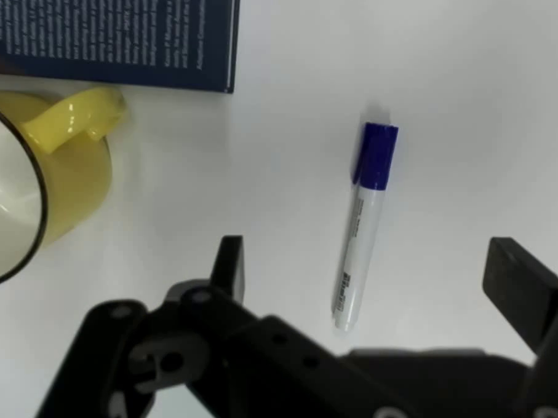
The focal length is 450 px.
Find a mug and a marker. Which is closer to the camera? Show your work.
Mug: pixel (78, 177), depth ≈ 23.1 cm
Marker: pixel (363, 233), depth ≈ 27.0 cm
Depths: 23.1 < 27.0
Closer to the camera: mug
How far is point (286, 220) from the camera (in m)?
0.282
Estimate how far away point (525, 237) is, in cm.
27.5
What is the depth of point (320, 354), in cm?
8.8
